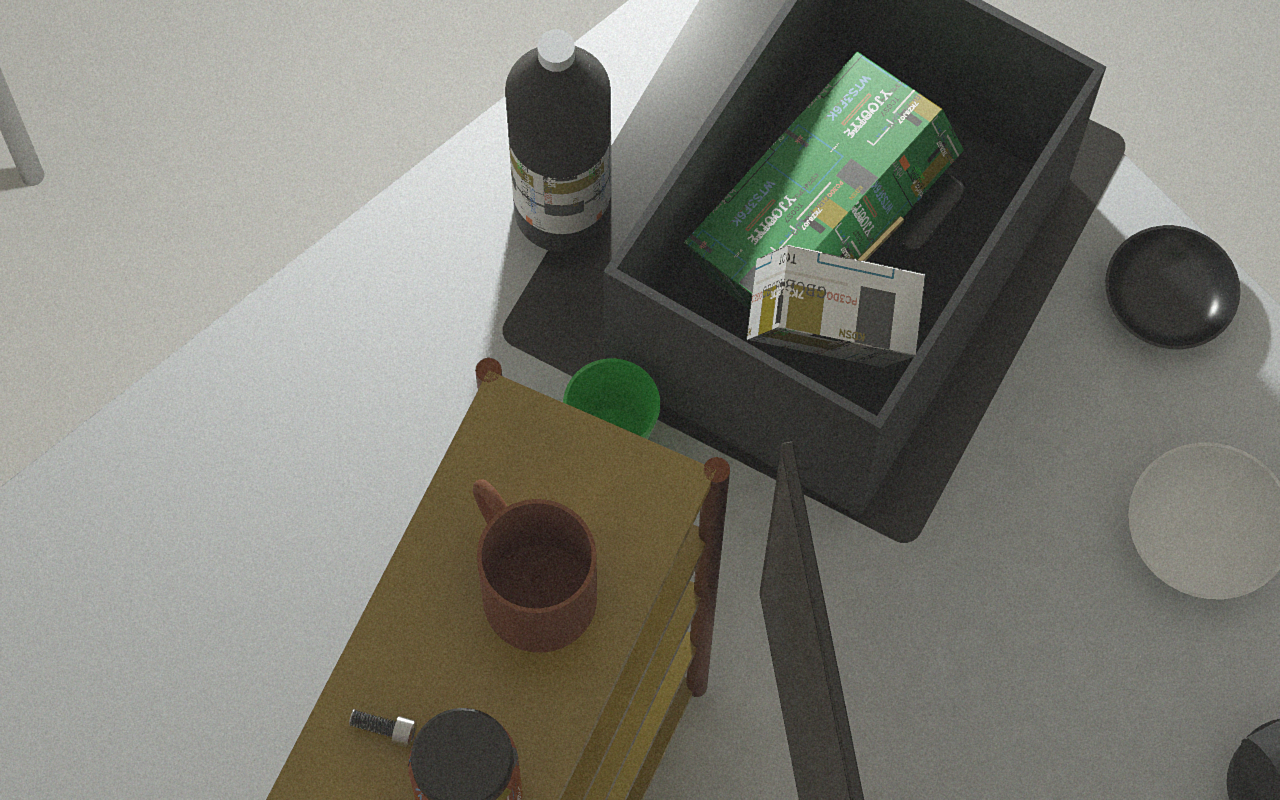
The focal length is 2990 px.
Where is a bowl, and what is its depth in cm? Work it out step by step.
Pixel: (1172, 287)
Opposite edges: (1108, 265), (1237, 308)
Size in pixels = sqrt((1237 - 1108)^2 + (308 - 265)^2) = 136 px
Real size ≈ 11.9 cm
Distance from the camera = focal length * real size / size in pixels = 2990 * 11.9 / 136 = 261.6 cm
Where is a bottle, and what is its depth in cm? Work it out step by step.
Pixel: (560, 143)
Opposite edges: (509, 141), (610, 139)
Size in pixels = sqrt((610 - 509)^2 + (141 - 139)^2) = 101 px
Real size ≈ 8.5 cm
Distance from the camera = focal length * real size / size in pixels = 2990 * 8.5 / 101 = 251.6 cm
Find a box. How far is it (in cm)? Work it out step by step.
Pixel: (829, 177)
Opposite edges: (732, 296), (917, 93)
Size in pixels = sqrt((917 - 732)^2 + (296 - 93)^2) = 275 px
Real size ≈ 23.1 cm
Distance from the camera = focal length * real size / size in pixels = 2990 * 23.1 / 275 = 251.2 cm
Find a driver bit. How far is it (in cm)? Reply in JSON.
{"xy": [881, 239], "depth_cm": 252.7}
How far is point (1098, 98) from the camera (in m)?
3.609
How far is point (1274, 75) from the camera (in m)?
3.622
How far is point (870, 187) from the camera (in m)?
2.486
